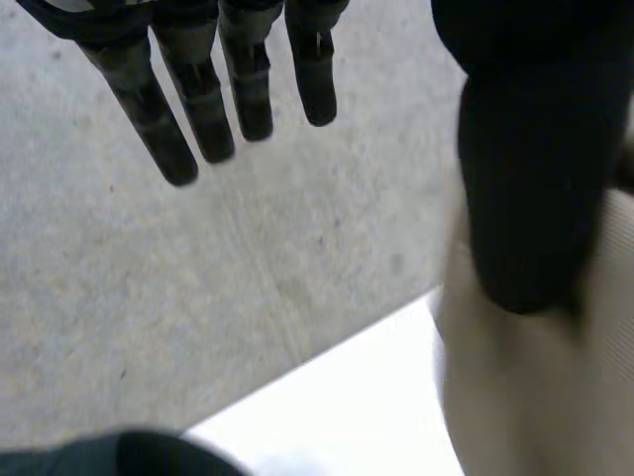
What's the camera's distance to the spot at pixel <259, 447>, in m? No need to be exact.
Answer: The spot at pixel <259, 447> is at a depth of 0.39 m.
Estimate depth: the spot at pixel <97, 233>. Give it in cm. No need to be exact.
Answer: Looking through the camera, the spot at pixel <97, 233> is about 47 cm away.
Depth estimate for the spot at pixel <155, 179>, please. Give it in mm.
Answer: From the lens, the spot at pixel <155, 179> is about 502 mm away.
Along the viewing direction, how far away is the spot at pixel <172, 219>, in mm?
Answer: Seen from the camera, the spot at pixel <172, 219> lies at a depth of 506 mm.
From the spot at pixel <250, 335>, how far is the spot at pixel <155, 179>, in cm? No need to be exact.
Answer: Straight-line distance, the spot at pixel <250, 335> to the spot at pixel <155, 179>: 24 cm.
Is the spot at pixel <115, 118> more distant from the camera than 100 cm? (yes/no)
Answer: no
